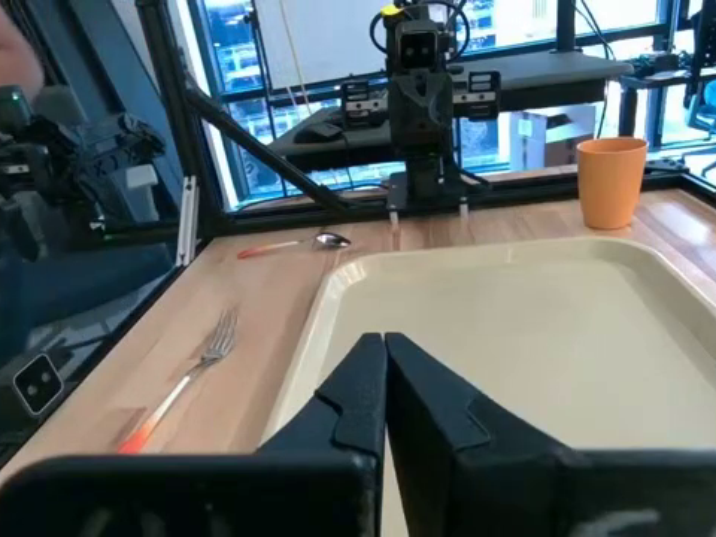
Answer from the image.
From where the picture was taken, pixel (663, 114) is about 324.7 cm away.
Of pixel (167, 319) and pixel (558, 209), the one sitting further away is pixel (558, 209).
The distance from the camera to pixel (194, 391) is 43.6 cm.
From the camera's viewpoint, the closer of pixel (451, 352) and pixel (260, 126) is pixel (451, 352).
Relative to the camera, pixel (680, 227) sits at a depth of 60.5 cm.
